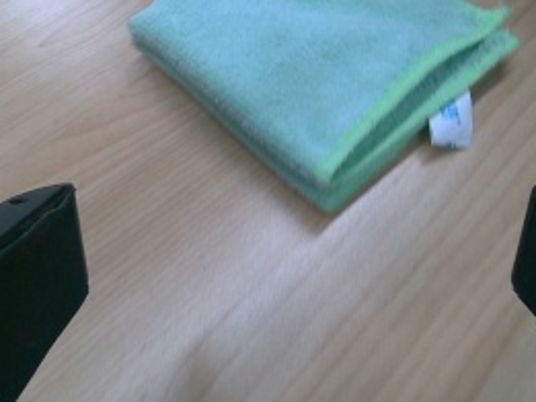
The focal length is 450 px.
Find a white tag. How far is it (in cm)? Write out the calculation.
Position in the image: (450, 124)
Endpoints: (449, 103), (449, 148)
Apparent size = 148 - 103 = 45 px
Physical size: about 1.8 cm
Depth = focal length * physical size / apparent size = 450 * 1.8 / 45 = 18.0 cm
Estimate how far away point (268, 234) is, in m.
0.167
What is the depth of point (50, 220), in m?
0.075
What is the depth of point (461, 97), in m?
0.179
